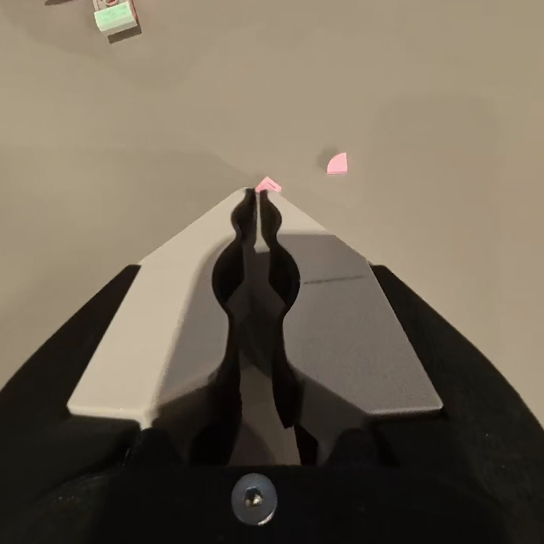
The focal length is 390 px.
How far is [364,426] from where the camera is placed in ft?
0.22

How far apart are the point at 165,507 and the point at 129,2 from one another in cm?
19.3

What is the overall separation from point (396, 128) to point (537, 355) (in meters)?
0.10

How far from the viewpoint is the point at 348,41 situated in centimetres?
16.2

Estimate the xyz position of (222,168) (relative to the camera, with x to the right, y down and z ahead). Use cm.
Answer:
(-2.1, -4.4, 15.6)

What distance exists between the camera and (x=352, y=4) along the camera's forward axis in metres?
0.17

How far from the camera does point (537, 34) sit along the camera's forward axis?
0.16 meters

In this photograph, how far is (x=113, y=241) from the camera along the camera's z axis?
153 millimetres

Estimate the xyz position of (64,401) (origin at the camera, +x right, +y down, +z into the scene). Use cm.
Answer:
(-3.5, 2.1, 6.8)

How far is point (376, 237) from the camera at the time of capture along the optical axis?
0.489 ft

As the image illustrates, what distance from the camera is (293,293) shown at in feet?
0.33

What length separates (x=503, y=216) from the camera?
14.8cm

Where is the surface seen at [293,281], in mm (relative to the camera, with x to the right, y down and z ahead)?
(5, 1, 98)

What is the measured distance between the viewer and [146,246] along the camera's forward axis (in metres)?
0.15
